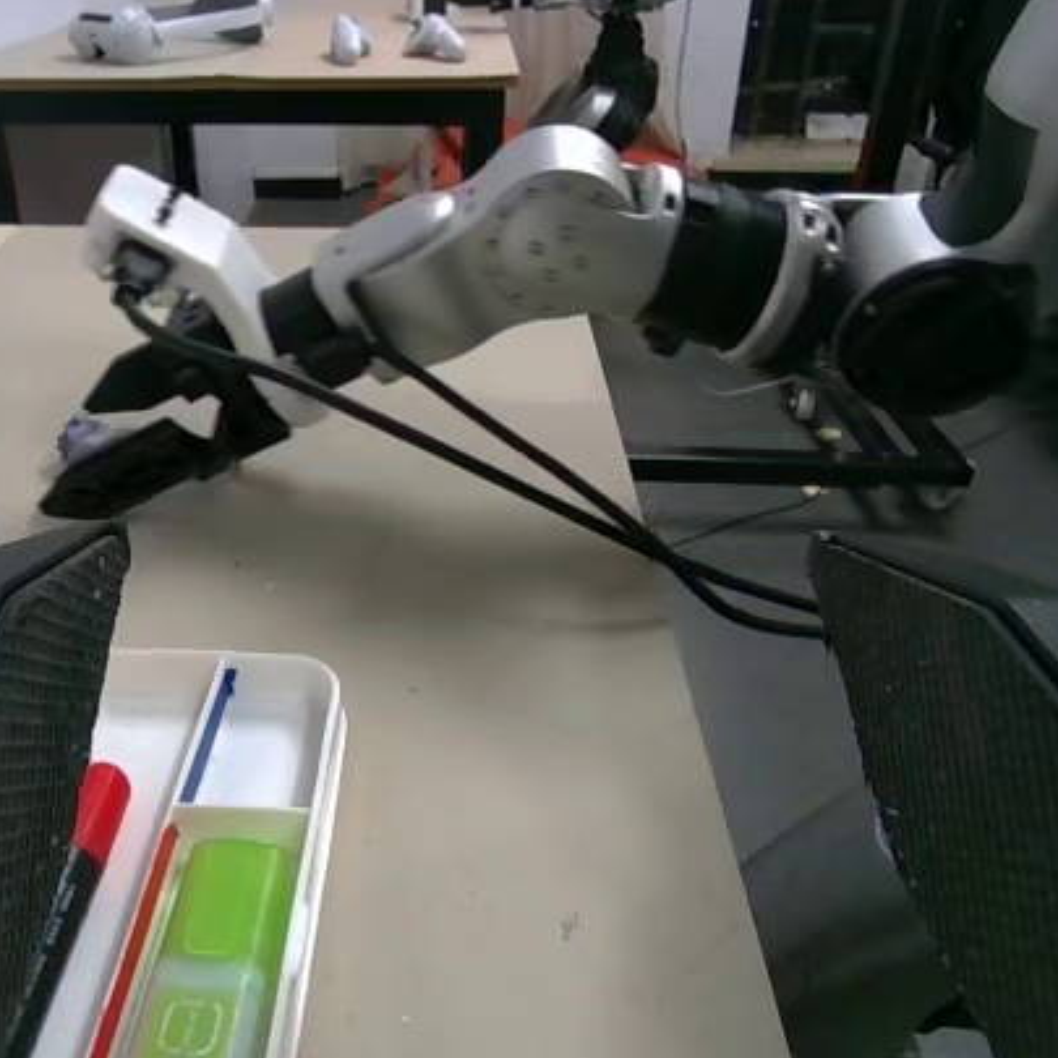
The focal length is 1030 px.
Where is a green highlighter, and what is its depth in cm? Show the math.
Pixel: (197, 1043)
Endpoints: (152, 974), (270, 996)
Size in the image = sqrt((270 - 152)**2 + (996 - 974)**2) = 120 px
Actual size ~ 2.7 cm
Distance from the camera = focal length * actual size / size in the image = 1030 * 2.7 / 120 = 23.2 cm
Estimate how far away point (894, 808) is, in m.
0.09
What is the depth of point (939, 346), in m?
0.36
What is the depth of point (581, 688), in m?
0.33
